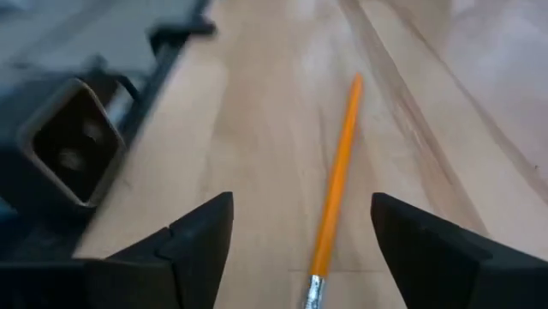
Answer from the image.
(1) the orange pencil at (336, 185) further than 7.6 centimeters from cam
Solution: yes
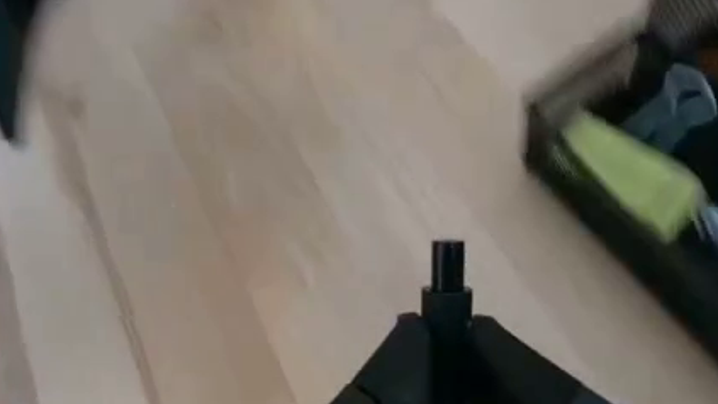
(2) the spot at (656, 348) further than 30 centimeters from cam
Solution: no
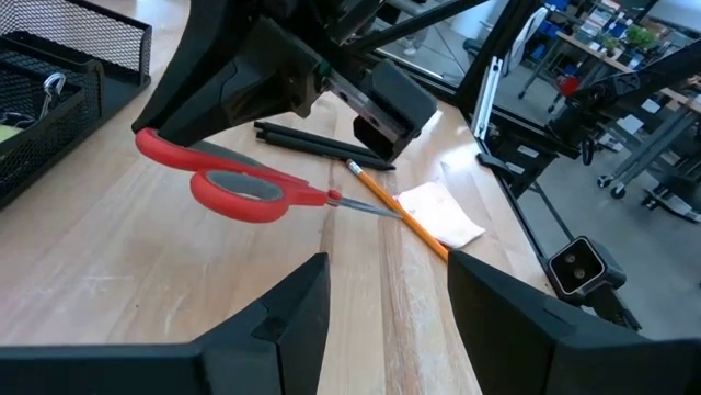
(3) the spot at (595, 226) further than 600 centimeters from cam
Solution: no
